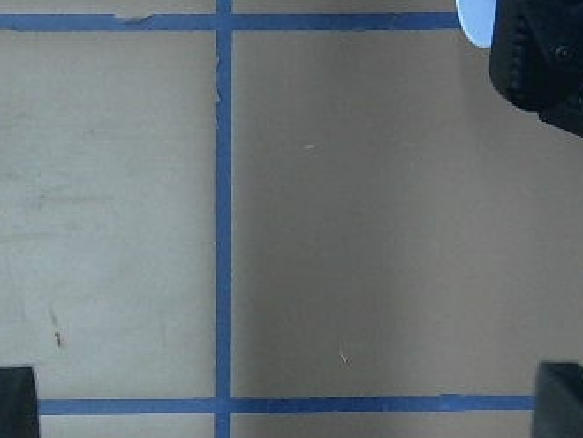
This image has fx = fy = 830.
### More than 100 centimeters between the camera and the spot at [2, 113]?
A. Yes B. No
B

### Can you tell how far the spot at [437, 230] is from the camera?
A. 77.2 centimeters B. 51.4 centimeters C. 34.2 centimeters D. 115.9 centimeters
B

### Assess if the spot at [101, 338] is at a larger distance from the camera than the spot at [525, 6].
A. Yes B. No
A

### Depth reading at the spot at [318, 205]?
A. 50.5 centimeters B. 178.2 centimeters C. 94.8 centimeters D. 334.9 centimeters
A

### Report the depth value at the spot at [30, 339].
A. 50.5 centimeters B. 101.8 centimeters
A

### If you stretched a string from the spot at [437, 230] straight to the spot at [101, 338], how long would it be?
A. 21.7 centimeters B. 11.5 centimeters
A

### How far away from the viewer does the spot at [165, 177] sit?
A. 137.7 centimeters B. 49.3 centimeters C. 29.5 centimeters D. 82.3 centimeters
B

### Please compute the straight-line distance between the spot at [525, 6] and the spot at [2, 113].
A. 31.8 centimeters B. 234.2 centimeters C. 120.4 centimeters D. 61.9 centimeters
A

